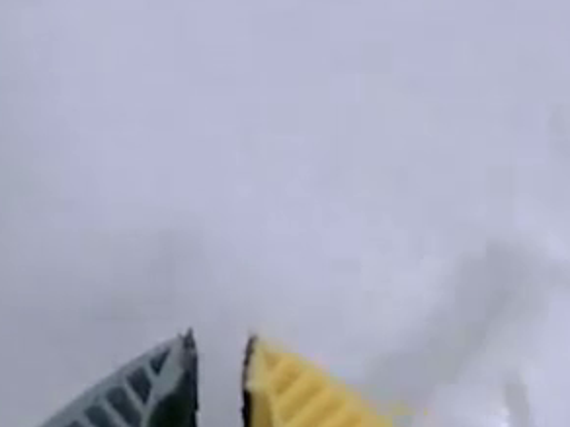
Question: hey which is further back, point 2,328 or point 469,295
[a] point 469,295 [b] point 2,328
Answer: [b] point 2,328

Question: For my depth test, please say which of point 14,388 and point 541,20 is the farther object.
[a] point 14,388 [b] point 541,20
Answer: [a] point 14,388

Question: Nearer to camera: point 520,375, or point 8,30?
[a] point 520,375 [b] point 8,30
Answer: [a] point 520,375

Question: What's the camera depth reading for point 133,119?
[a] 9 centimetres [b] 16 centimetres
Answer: [b] 16 centimetres

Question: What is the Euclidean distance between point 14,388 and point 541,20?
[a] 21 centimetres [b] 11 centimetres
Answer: [b] 11 centimetres

